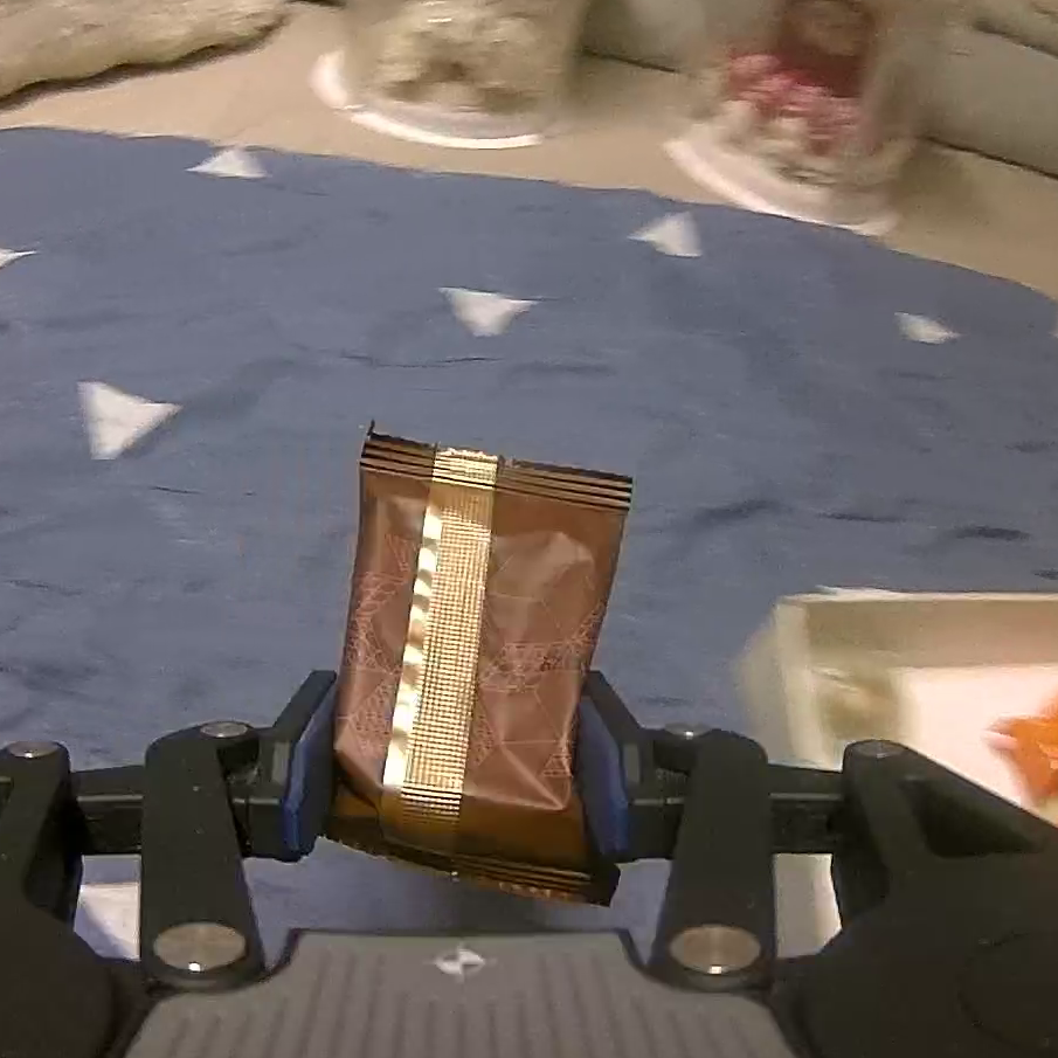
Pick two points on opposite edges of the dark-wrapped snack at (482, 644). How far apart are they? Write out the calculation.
True size ~ 6.2 cm
Endpoints: (469, 877), (494, 456)
Size in the image = sqrt((494 - 469)**2 + (877 - 456)**2) = 422 px
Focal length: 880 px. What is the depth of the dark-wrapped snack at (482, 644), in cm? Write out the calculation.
Distance = focal length * true size / size in the image = 880 * 6.2 / 422 = 12.9 cm
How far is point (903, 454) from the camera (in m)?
0.432
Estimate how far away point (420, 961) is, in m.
0.060
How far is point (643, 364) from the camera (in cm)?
44.4
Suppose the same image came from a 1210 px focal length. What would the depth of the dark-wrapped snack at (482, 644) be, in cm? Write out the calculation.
Distance = focal length * true size / size in the image = 1210 * 6.2 / 422 = 17.8 cm
